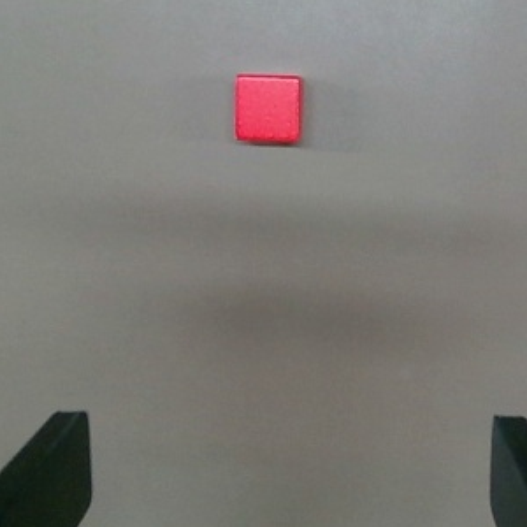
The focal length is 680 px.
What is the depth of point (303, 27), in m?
0.543
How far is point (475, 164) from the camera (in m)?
0.562
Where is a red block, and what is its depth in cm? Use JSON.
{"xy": [269, 109], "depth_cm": 50.5}
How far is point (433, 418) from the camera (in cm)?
59.8
